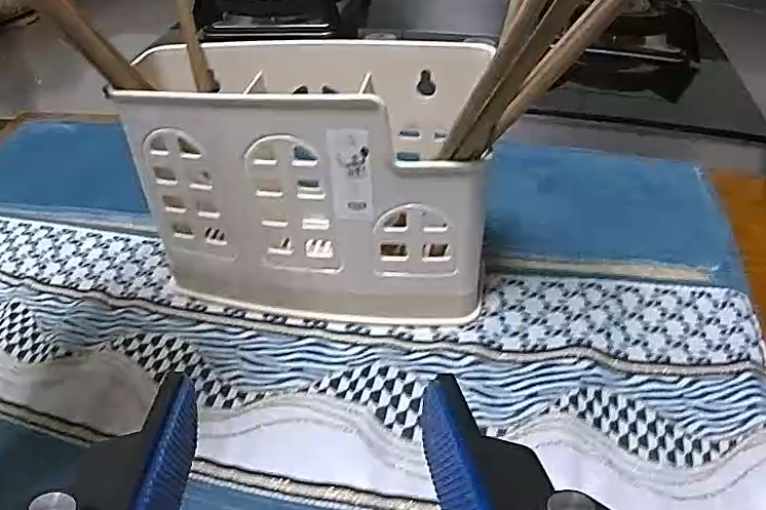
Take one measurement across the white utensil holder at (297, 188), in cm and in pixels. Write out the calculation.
Actual span ~ 15.4 cm
Edges: (293, 312), (302, 40)
Span in the image = sqrt((302 - 293)**2 + (312 - 40)**2) = 272 px
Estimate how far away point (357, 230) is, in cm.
31.9
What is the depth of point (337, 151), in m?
0.290
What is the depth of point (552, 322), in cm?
33.6
